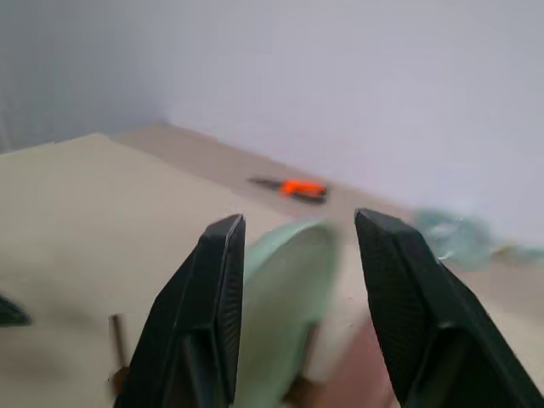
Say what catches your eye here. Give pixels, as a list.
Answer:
- green plate (284, 289)

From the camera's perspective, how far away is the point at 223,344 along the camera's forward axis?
2.54 inches

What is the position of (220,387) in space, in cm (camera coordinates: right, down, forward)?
(-1.0, 3.7, 6.8)

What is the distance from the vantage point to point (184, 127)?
0.886 m

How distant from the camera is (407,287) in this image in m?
0.065

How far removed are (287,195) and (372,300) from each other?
540 millimetres

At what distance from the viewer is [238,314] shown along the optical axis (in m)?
0.078

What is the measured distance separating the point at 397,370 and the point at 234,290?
3.9 centimetres

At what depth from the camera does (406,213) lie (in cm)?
58.2

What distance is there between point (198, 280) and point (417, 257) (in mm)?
45

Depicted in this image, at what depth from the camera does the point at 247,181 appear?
0.663 metres

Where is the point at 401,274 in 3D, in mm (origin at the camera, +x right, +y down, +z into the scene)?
(27, 14, 67)

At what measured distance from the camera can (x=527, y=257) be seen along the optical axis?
0.497 meters

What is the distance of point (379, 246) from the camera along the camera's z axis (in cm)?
7.9
